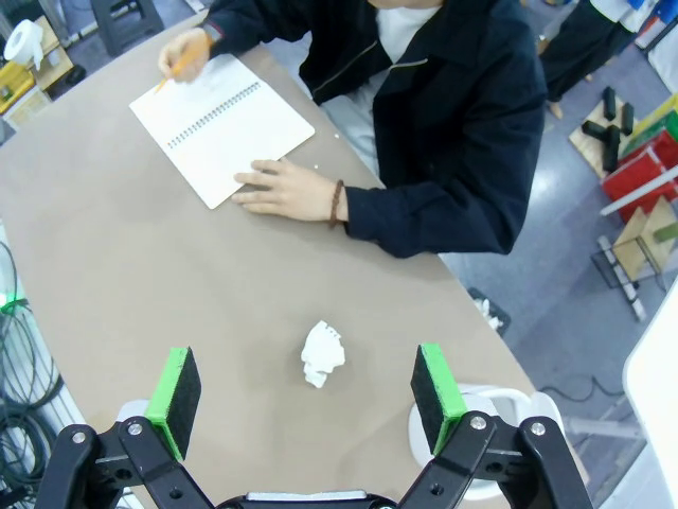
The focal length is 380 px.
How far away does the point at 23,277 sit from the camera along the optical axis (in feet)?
1.635

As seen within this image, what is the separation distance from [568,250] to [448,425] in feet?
6.102

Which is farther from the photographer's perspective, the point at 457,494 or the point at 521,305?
the point at 521,305

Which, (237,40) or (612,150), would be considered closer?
(237,40)

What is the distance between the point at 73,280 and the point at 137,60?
43.8cm

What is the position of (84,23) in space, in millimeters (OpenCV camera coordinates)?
(-1466, -1391, 1544)

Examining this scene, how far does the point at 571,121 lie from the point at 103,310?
230.6 cm

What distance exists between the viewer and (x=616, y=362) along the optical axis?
1519mm

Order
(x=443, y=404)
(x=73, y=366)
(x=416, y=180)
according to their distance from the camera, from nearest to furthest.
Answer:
(x=443, y=404)
(x=73, y=366)
(x=416, y=180)

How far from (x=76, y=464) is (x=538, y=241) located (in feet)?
6.011

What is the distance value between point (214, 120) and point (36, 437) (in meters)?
0.711

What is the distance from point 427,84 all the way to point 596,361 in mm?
1624

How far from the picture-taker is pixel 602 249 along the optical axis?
5.359 feet

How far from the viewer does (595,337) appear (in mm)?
1534

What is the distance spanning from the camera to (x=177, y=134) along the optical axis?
0.579 meters

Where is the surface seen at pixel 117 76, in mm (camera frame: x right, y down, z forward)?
(-431, -366, 598)

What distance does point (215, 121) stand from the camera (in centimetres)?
58.9

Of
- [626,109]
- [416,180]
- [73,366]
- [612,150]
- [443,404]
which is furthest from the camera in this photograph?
[626,109]

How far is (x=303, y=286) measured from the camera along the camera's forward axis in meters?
0.546

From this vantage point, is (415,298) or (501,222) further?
(415,298)

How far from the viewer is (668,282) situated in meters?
1.658

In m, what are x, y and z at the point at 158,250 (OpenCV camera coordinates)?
(-0.270, -0.022, 0.535)

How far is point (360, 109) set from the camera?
0.788 meters
